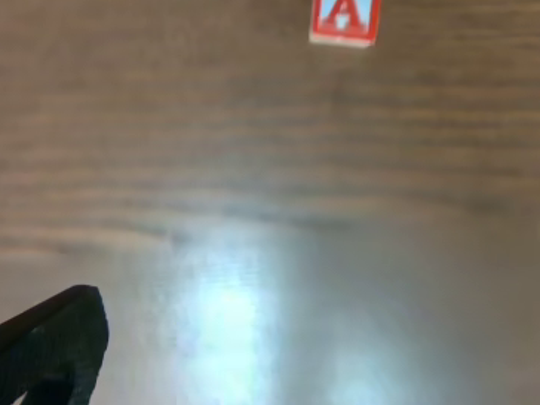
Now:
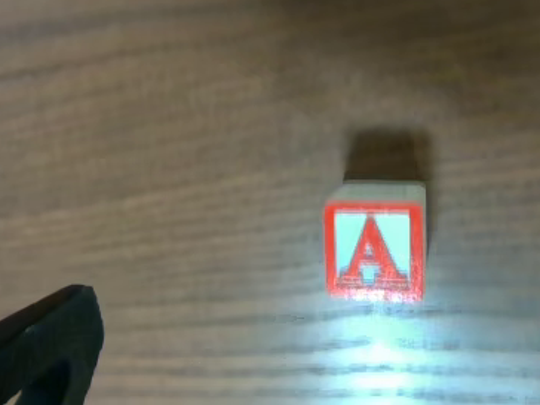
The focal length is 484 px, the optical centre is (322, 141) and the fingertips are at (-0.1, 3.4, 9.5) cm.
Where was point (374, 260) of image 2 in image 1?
[346, 13]
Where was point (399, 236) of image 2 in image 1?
out of view
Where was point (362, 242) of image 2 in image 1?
out of view
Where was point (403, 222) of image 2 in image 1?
out of view
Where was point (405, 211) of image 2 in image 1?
out of view
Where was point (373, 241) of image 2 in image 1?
out of view
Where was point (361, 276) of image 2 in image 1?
[335, 24]
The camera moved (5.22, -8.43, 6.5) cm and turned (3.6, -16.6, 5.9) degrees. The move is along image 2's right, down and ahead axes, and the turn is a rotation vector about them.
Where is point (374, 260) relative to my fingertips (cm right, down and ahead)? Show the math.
Same point in image 1: (346, 13)
Lens distortion: small
Without the rotation = (346, 13) rotated by (-3.6, 16.6, -5.9) degrees = (478, 30)
Parallax in y = 30 − 260 = -230 px
Pixels from centre = 30 − 141 = -111 px
Depth = (focal length × move down − pixels from centre × move ahead) / parallax = (484 × (-8.43) − (-111) × 6.5) / (-230) = (-4080.12 − (-721.5)) / (-230) = -3358.62 / (-230) = 14.6 cm
Right of the camera = (x − centre x) × depth / focal length = (374 − 322) × 14.6 / 484 = 1.6 cm
Down from the camera = (y − centre y) × depth / focal length = (260 − 141) × 14.6 / 484 = 3.6 cm
Offset = (right, down, depth) − fingertips = (1.6, 3.6, 14.6) − (-0.1, 3.4, 9.5) = (1.7, 0.2, 5.1) cm
Would closing now pinch that exact spot? no
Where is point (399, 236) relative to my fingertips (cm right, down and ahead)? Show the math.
Same point in image 1: out of view, so can't triangulate
Depth ≈ 14.2 cm
Right of the camera = (x − centre x) × depth / focal length = (399 − 322) × 14.2 / 484 = 2.3 cm
Down from the camera = (y − centre y) × depth / focal length = (236 − 141) × 14.2 / 484 = 2.8 cm
Offset = (right, down, depth) − fingertips = (2.3, 2.8, 14.2) − (-0.1, 3.4, 9.5) = (2.4, -0.6, 4.7) cm
Would closing now pinch that exact spot? no
